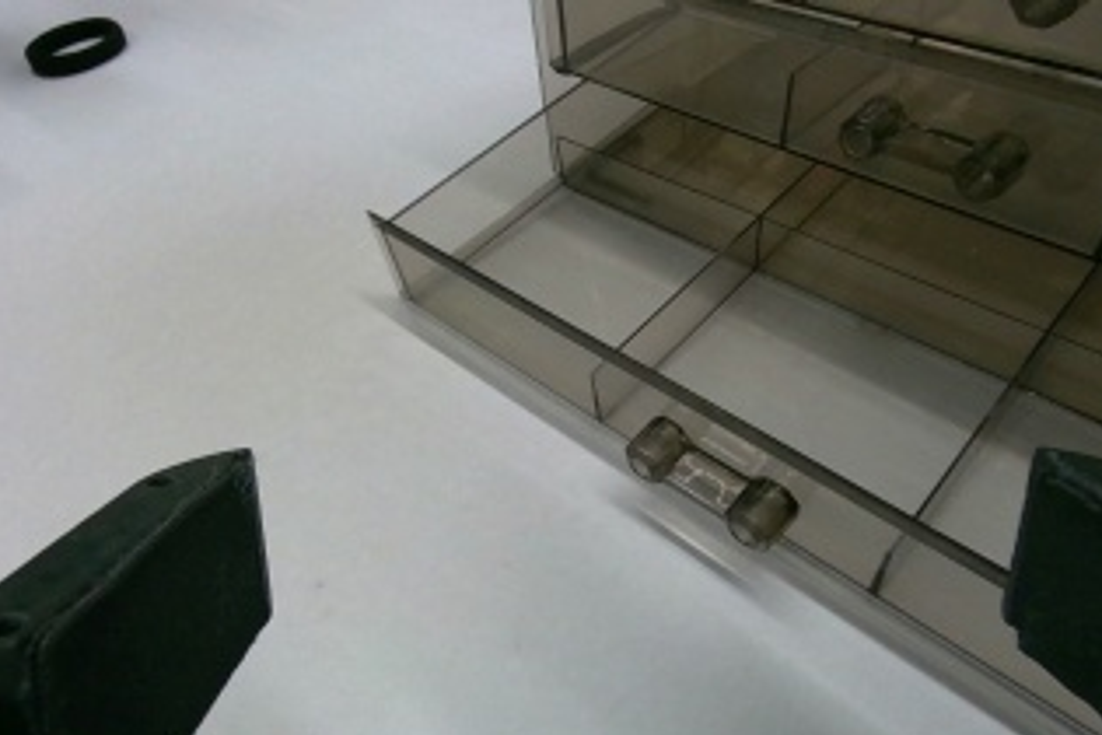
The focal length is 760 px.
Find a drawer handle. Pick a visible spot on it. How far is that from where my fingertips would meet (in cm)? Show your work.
Where the fingertips would meet: at (625, 463), depth: about 11.2 cm
Drawer handle: at (753, 502), depth: about 14.3 cm
Ahead = object depth - fingertip depth = 14.3 - 11.2 = 3.1 cm
Right of the fingertips: about 2.7 cm
Down from the fingertips: about 0.9 cm
Straight-line distance = sqrt(ahead^2 + right^2 + down^2) = sqrt(3.1^2 + 2.7^2 + 0.9^2) = 4.2 cm
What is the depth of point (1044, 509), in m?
0.078
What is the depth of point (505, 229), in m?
0.236
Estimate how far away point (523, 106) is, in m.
0.285
